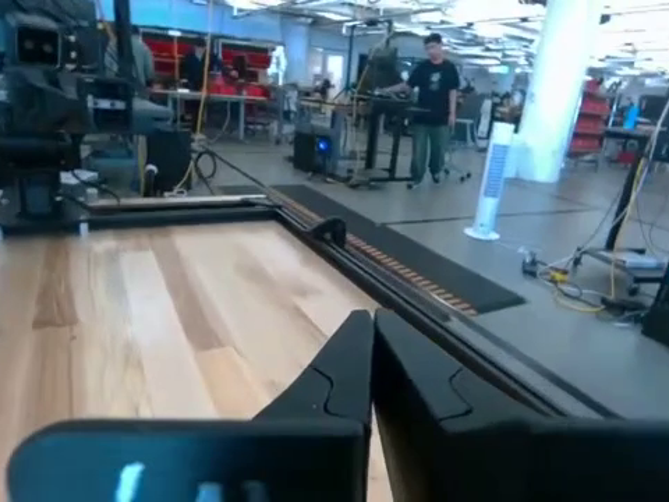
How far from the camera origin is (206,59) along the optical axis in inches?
196.47

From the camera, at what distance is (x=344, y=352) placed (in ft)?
0.26

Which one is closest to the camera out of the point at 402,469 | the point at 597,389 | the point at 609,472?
the point at 609,472

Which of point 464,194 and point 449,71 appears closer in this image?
point 449,71

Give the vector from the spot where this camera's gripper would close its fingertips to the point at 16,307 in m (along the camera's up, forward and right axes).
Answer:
(-0.039, 0.345, -0.339)

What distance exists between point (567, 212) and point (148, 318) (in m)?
5.49

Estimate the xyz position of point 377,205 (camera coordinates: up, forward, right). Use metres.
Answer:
(0.477, 4.774, 0.445)

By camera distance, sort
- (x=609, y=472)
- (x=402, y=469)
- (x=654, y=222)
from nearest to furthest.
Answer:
(x=609, y=472), (x=402, y=469), (x=654, y=222)

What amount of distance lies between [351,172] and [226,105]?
1.71 meters

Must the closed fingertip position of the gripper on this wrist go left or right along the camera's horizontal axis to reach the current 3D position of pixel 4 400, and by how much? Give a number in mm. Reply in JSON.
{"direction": "left", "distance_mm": 257}

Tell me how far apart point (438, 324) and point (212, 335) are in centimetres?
23.9

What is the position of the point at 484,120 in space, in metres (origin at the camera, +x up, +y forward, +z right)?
(1.682, 5.857, 1.931)

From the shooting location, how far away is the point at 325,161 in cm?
559.7

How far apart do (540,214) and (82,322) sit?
5232 millimetres

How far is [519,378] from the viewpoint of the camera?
40.6cm

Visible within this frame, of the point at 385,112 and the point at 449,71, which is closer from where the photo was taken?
the point at 449,71

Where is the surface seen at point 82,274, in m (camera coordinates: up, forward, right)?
(-0.028, 0.543, -0.310)

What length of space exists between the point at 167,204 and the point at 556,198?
5449 millimetres

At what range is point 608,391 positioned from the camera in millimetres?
2069

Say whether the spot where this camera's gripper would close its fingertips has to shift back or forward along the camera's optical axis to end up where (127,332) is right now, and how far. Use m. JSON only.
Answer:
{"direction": "forward", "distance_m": 0.326}

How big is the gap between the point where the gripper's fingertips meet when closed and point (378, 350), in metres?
0.02

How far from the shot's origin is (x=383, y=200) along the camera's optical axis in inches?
199.14

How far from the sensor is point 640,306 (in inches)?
113.80

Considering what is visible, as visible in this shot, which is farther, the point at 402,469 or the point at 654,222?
the point at 654,222

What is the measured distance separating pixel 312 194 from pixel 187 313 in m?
4.51

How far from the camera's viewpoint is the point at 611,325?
2683mm

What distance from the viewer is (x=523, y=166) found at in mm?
5401
